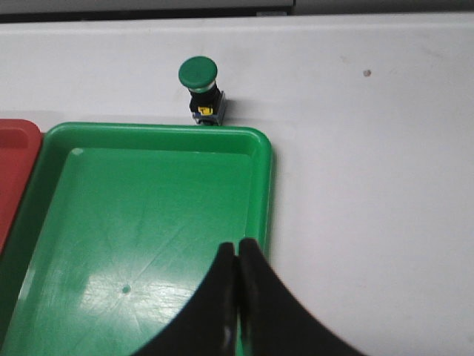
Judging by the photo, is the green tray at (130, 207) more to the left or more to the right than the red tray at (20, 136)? right
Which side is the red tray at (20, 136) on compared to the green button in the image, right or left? left
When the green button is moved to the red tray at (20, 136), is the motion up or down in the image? down
